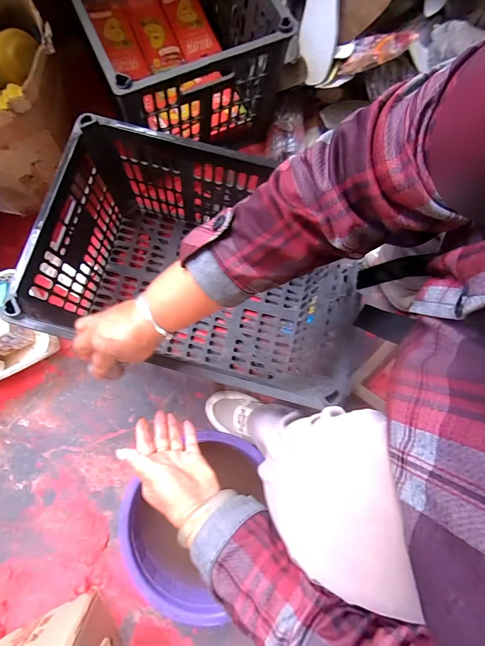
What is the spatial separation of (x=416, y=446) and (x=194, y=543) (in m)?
0.236

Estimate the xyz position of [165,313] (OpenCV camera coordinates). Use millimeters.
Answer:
(-85, -12, 333)

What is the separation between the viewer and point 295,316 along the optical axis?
2.357ft

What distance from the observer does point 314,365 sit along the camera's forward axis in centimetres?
55.0

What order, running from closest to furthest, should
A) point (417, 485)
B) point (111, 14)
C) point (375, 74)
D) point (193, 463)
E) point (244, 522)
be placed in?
point (417, 485), point (244, 522), point (193, 463), point (375, 74), point (111, 14)

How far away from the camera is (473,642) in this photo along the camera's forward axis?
0.509 ft

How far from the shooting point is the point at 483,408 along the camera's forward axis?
0.625ft

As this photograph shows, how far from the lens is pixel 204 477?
1.245ft

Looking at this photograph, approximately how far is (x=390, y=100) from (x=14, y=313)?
1.527ft

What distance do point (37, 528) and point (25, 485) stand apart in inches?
3.36

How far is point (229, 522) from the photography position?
1.068 feet

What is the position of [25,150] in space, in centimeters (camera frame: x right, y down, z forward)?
(-41.1, -32.8, 53.3)

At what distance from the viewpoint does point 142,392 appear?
69.2cm

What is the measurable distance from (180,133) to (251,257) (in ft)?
1.861

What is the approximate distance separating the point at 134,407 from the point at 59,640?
0.366m

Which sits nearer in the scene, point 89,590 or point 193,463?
point 193,463

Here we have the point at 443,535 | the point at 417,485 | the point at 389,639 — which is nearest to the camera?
the point at 443,535

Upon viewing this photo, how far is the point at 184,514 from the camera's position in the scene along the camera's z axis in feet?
1.118

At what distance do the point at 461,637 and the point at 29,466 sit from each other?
0.734 meters

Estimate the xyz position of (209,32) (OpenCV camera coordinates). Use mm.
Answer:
(-86, -725, 725)

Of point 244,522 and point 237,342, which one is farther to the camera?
point 237,342

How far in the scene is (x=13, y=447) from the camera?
2.070 feet
